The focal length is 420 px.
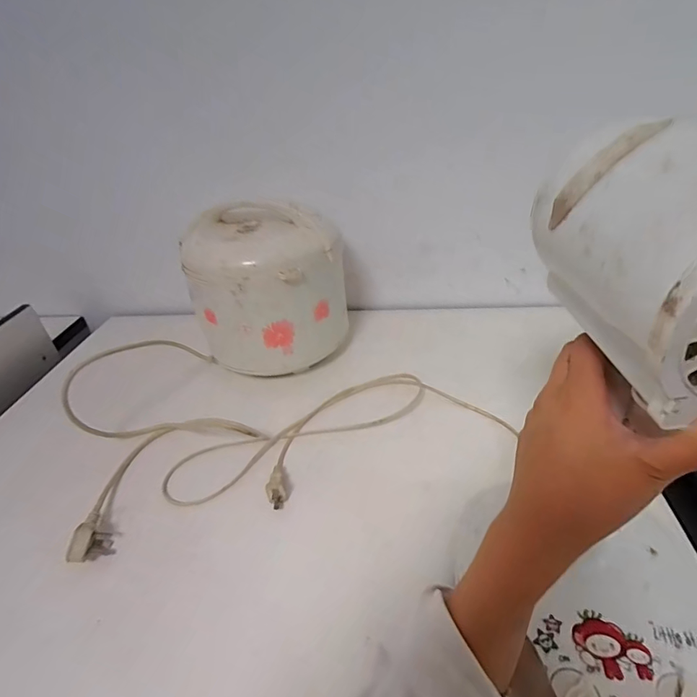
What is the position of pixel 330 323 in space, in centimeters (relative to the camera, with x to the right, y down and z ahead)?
(-2.6, -3.6, 60.7)

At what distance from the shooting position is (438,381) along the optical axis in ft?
2.036

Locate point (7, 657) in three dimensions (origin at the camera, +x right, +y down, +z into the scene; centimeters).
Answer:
(-29.3, 26.6, 36.2)

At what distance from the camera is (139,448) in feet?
1.776

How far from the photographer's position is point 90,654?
0.359m

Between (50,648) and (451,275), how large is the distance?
0.687 metres

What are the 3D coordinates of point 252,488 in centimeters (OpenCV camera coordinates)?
(-10.8, 15.8, 47.7)

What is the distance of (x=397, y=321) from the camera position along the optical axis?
2.408ft

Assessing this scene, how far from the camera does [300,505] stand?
18.06 inches

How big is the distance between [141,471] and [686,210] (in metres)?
0.551

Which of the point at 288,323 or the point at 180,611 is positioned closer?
the point at 180,611

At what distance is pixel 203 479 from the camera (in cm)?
49.2

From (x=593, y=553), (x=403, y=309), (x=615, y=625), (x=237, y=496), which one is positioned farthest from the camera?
(x=403, y=309)

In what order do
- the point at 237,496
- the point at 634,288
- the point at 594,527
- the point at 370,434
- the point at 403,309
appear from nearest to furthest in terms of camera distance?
1. the point at 634,288
2. the point at 594,527
3. the point at 237,496
4. the point at 370,434
5. the point at 403,309

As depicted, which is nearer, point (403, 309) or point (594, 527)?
point (594, 527)

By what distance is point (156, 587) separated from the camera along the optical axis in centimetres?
40.3

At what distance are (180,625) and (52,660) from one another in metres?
0.102

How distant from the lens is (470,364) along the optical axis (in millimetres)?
659

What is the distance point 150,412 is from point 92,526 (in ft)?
0.610

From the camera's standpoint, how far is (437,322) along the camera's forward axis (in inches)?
28.93

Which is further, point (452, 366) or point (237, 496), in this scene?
point (452, 366)

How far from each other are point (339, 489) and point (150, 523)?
0.208m

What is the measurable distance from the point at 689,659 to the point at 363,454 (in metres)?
0.318
